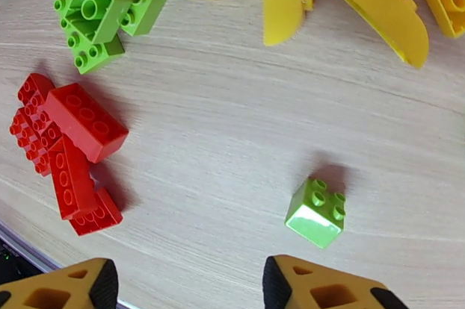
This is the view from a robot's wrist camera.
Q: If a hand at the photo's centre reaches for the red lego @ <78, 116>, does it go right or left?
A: left
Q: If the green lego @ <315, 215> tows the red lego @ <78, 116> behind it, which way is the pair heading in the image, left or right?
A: right
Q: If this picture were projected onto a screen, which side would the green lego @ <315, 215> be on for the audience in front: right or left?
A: right
